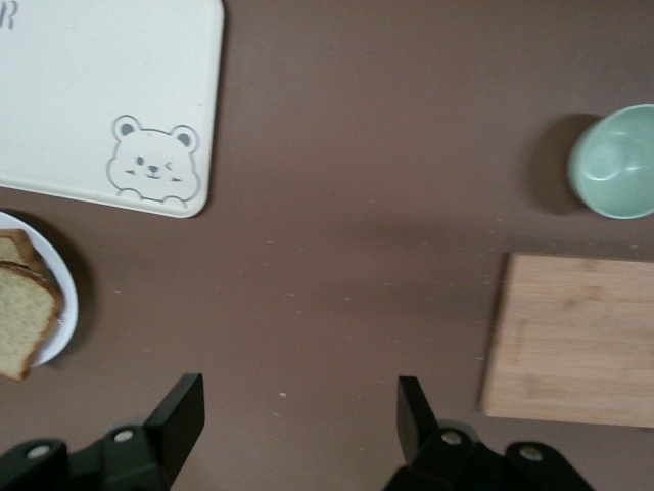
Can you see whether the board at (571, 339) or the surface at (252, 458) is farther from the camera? the surface at (252, 458)
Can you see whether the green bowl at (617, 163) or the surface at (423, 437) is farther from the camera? the green bowl at (617, 163)
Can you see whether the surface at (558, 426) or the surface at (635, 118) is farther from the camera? the surface at (558, 426)
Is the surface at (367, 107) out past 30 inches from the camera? no
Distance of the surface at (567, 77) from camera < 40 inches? yes
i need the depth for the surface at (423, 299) 20.5 inches
